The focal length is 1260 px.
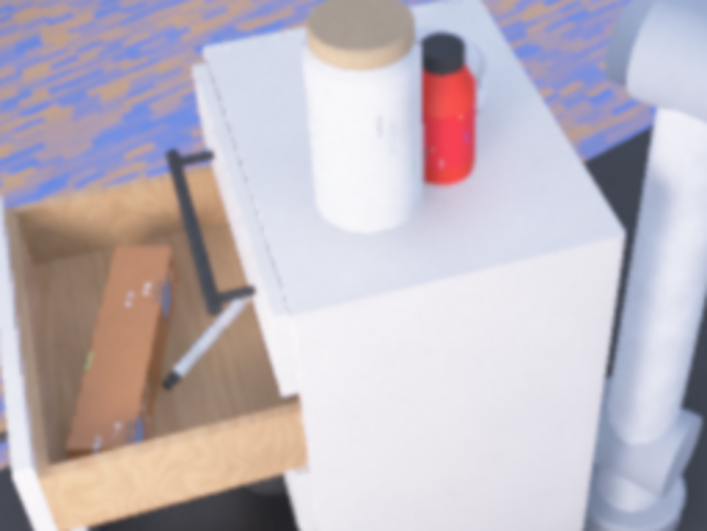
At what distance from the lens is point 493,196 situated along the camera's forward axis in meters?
0.84

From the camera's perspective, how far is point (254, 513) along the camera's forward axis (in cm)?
108.1

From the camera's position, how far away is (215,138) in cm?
91.0

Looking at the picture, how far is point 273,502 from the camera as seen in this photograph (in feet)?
3.57

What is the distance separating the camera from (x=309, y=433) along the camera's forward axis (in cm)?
86.3

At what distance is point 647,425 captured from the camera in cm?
103.9

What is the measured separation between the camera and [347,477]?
2.992 feet

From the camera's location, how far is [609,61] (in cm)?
105.2
